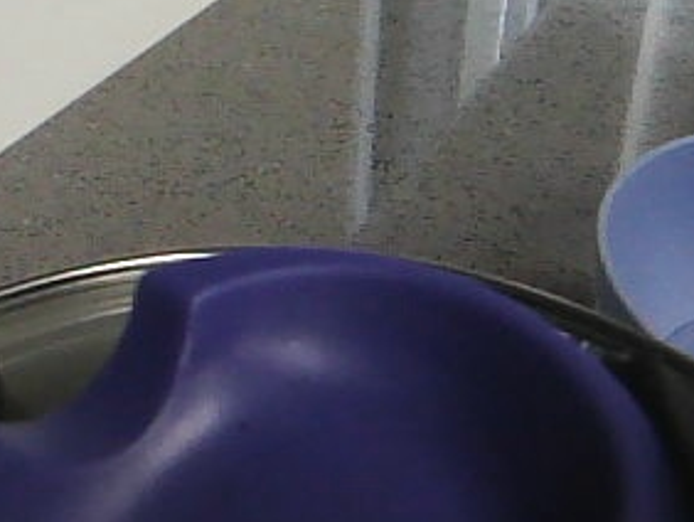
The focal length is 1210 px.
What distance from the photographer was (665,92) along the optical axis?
21.83 inches

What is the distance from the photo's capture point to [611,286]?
0.33m

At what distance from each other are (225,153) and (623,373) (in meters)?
0.38

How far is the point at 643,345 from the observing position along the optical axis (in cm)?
20.7

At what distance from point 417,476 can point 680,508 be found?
0.02 metres

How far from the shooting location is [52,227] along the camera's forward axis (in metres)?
0.44

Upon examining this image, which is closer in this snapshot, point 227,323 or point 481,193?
point 227,323

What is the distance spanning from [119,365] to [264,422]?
1.5cm

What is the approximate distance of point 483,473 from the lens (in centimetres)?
11.2

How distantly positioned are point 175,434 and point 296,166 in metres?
0.38

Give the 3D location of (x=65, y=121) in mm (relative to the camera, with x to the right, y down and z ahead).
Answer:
(-118, -58, 501)

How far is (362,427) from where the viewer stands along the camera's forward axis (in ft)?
0.38

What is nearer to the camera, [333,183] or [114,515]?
[114,515]

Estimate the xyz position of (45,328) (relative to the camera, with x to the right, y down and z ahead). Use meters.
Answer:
(-0.049, 0.011, 0.197)

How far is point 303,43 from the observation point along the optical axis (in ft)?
1.87

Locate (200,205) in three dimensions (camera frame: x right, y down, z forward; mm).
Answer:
(-56, -21, 461)

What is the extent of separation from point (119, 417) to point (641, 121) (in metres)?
0.45

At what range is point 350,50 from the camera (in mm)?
567

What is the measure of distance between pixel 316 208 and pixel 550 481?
36.0 cm

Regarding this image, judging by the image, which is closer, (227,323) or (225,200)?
(227,323)

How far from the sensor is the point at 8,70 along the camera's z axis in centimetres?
46.8
